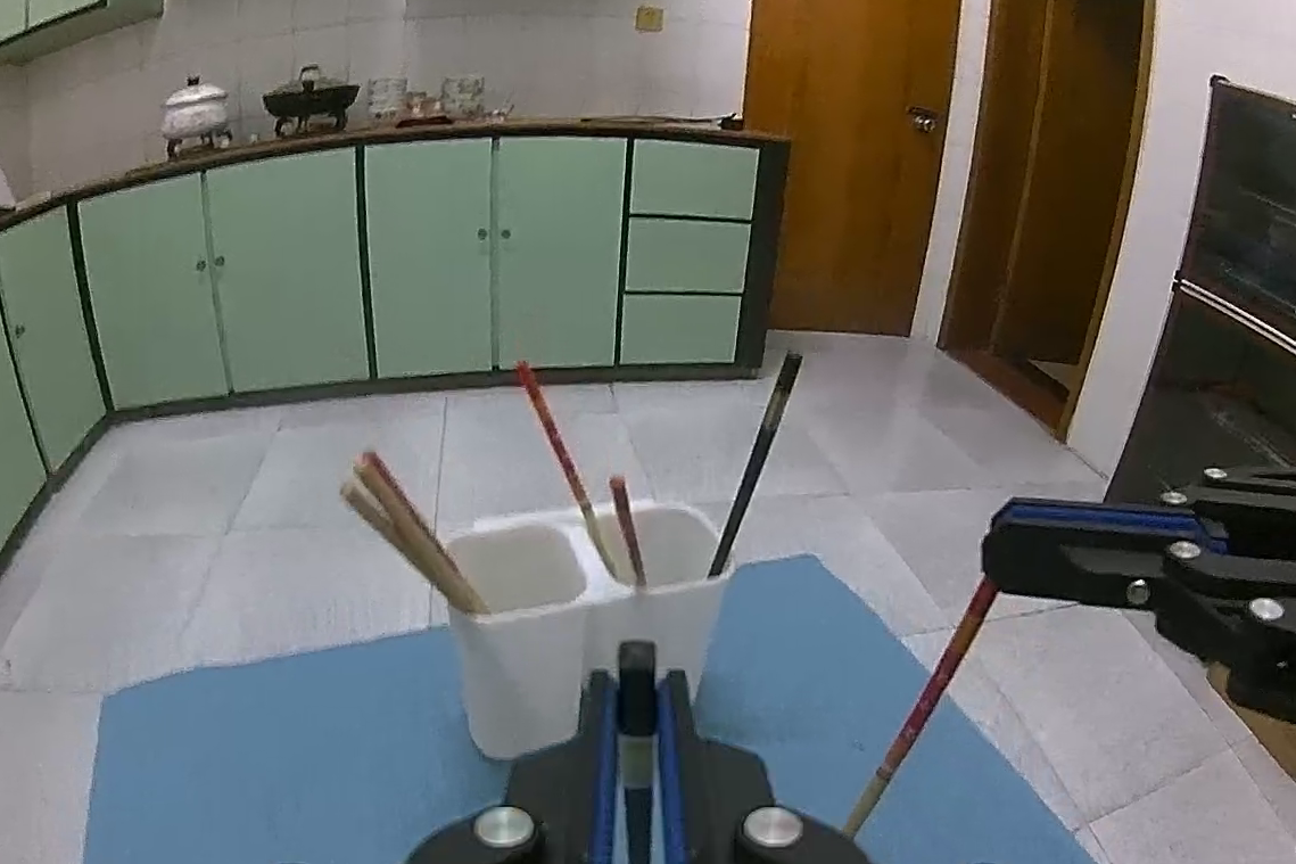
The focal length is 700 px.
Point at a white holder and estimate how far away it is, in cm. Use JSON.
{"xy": [558, 623], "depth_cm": 33.0}
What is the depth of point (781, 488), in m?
1.66
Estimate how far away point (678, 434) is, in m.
1.86
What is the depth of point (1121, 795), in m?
0.92
